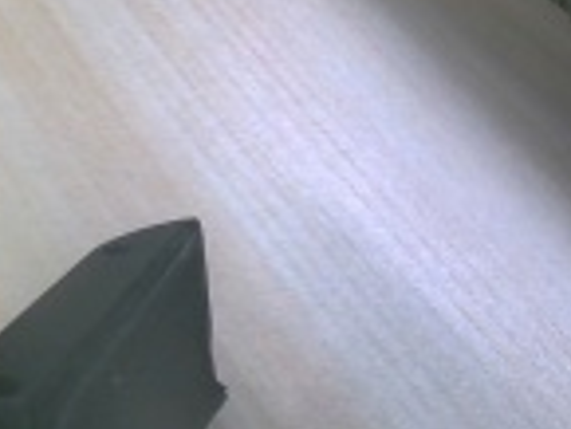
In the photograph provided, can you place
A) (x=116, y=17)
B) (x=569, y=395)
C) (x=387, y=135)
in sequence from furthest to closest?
(x=116, y=17) > (x=387, y=135) > (x=569, y=395)

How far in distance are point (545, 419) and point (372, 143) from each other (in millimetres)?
49

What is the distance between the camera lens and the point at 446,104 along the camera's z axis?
13.3 cm

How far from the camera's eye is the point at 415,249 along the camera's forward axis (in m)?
0.124

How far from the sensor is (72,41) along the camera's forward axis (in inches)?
6.01

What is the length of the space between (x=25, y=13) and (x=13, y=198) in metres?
0.036

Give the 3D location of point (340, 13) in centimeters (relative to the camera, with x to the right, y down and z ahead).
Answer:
(1.0, -3.4, 14.5)

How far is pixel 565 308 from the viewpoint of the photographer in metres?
0.115

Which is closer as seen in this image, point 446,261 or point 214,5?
point 446,261

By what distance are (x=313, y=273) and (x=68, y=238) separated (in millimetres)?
37

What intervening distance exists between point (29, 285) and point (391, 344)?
0.176 feet

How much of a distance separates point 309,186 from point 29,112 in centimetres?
4.8

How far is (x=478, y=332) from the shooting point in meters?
0.117

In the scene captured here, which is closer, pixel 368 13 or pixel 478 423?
pixel 478 423

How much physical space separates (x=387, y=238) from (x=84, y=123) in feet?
0.174

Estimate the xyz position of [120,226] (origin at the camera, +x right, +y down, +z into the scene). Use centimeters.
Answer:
(-2.4, 0.2, 13.5)

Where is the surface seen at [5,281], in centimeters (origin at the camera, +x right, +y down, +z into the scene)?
(-3.9, 1.0, 13.4)

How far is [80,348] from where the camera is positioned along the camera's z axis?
7.5cm

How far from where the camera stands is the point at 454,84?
0.134 meters

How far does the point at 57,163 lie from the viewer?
14.2cm

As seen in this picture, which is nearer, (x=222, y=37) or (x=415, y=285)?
(x=415, y=285)

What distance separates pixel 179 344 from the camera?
91 mm

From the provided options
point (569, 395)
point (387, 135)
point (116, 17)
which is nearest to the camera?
point (569, 395)
